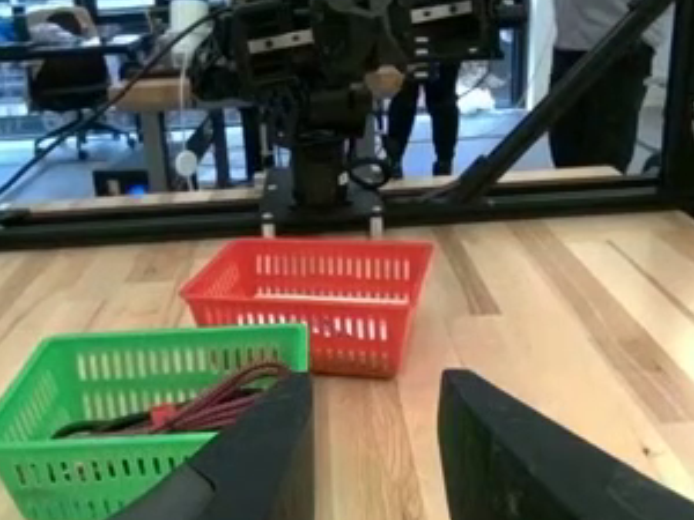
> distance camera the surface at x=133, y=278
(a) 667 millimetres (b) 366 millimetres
(a) 667 millimetres
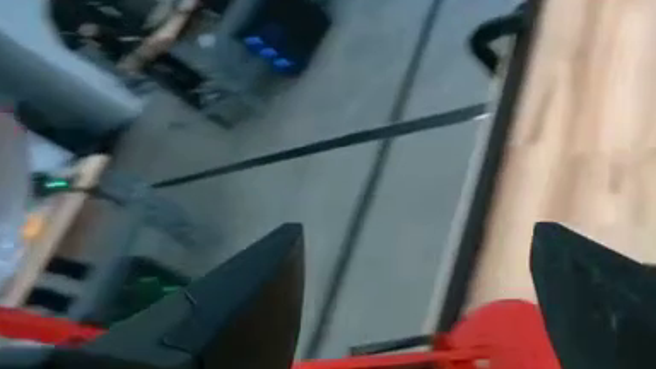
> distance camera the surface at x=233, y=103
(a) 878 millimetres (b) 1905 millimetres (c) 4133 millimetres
(c) 4133 millimetres
